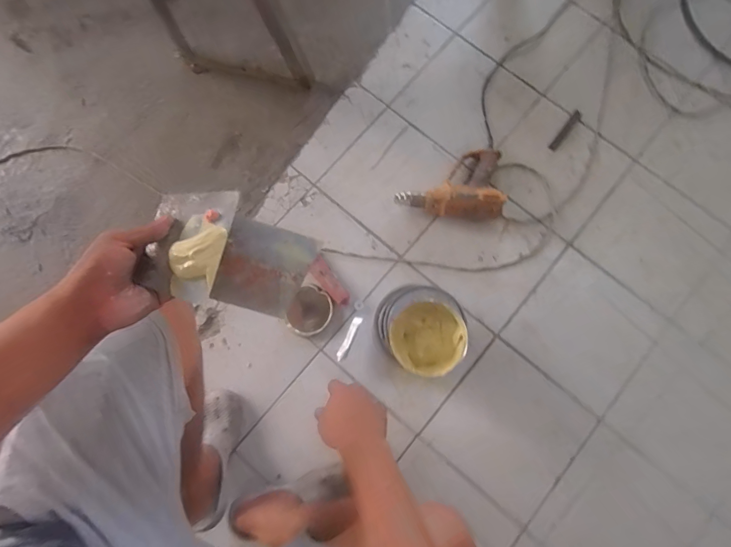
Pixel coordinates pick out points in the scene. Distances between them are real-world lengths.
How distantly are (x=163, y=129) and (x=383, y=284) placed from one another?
752mm

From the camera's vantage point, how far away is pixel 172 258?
0.384m

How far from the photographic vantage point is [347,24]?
1150 millimetres

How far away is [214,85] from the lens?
1102mm

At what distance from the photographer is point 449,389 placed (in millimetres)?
943

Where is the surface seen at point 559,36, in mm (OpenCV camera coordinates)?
(570, -698, 1152)

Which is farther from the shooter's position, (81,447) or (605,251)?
(605,251)

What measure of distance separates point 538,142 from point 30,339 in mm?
1131

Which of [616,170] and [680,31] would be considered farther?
[680,31]

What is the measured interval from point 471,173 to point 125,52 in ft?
3.473

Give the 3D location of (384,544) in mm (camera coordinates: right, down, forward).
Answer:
(18, 255, 368)

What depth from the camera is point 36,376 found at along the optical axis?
13.58 inches

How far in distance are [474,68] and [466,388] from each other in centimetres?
88.5

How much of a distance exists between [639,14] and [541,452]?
1382mm

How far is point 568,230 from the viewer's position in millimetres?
1011

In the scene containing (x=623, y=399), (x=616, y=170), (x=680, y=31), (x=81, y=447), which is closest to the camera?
(x=81, y=447)

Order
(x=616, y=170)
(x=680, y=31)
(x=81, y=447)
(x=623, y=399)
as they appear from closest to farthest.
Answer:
(x=81, y=447)
(x=623, y=399)
(x=616, y=170)
(x=680, y=31)

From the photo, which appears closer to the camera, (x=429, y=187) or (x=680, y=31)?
(x=429, y=187)

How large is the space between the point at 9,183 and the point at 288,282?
111.1 cm

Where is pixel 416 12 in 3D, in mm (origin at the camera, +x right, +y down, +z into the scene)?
(151, -779, 1169)

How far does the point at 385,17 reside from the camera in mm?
1152

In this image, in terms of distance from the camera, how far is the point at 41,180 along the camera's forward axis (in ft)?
3.483

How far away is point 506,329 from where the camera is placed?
0.967 meters
